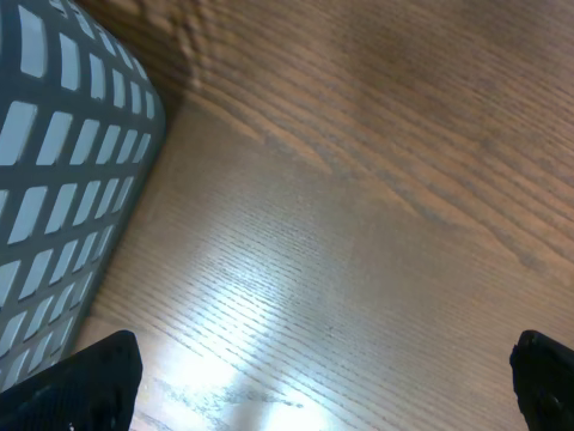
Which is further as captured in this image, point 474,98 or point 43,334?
point 474,98

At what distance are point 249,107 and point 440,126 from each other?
0.483 ft

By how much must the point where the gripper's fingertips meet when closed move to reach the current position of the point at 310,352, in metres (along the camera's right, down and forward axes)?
(0.012, 0.078, 0.222)

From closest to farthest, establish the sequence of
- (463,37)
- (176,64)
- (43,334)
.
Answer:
(43,334), (463,37), (176,64)

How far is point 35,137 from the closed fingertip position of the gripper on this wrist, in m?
0.14

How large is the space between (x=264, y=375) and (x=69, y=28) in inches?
10.63

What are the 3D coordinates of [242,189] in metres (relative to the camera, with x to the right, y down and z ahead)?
(-0.034, -0.020, 0.310)

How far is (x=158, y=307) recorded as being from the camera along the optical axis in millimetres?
329

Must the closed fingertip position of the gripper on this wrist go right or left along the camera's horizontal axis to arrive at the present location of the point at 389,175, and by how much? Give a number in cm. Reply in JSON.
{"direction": "right", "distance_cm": 7.1}

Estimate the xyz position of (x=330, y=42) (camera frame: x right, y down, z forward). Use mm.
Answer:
(33, -130, 291)

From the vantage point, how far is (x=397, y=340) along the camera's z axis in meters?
0.31

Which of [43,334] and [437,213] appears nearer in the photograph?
[43,334]

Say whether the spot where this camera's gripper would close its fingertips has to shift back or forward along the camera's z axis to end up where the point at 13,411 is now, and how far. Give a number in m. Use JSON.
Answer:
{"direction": "back", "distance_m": 0.027}

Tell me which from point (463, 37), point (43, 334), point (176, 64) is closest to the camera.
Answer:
point (43, 334)

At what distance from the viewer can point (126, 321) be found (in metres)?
0.33

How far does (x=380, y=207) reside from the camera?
298mm

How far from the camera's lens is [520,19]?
271 mm

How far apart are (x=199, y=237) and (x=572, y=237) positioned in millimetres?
293

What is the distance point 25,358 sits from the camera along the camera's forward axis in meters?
0.24

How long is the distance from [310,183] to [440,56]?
0.449ft

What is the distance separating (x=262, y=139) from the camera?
30.4 cm

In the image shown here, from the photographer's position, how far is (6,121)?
0.14 metres

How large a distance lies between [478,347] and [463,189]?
128 mm

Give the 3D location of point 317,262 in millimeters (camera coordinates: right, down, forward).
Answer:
(25, 37, 308)

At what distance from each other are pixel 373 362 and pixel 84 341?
0.24m

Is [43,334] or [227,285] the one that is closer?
[43,334]

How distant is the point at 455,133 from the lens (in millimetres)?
285
